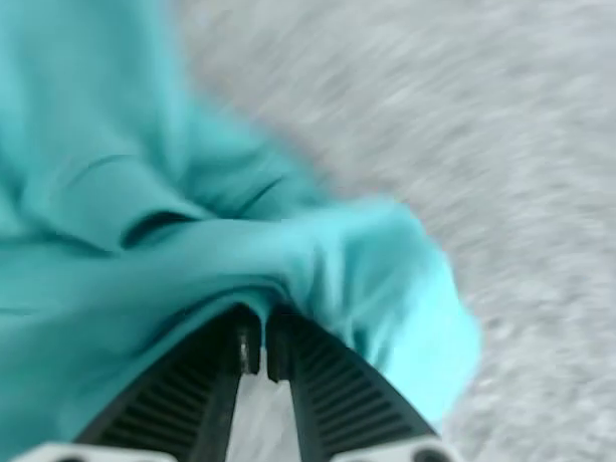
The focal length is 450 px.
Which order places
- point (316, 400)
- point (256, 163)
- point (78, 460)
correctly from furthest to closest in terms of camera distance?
1. point (256, 163)
2. point (316, 400)
3. point (78, 460)

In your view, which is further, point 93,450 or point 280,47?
point 280,47

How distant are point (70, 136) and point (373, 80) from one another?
96 mm

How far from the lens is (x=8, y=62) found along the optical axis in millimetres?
129

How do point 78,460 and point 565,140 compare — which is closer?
point 78,460

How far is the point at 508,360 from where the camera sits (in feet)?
0.475

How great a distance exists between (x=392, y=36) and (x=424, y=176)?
0.050m

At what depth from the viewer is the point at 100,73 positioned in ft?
0.435

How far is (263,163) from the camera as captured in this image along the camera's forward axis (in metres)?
0.136

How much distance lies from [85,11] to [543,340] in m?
0.172

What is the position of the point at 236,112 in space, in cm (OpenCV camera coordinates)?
(-2.4, -3.9, 15.2)

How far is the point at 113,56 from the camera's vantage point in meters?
0.133

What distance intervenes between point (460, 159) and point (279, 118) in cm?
6.3

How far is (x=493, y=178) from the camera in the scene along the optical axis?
0.502ft

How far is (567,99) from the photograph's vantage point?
158mm

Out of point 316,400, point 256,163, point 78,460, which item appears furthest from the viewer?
point 256,163

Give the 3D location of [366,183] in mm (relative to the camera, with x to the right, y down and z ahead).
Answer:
(20, -16, 151)

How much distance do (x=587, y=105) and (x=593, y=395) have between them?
0.098m

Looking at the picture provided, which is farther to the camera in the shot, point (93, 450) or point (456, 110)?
point (456, 110)

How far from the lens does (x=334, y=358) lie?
10.5cm

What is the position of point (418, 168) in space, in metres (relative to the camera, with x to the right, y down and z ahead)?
(0.037, -0.021, 0.152)

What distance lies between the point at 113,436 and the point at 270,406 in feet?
0.220

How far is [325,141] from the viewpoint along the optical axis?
152 millimetres
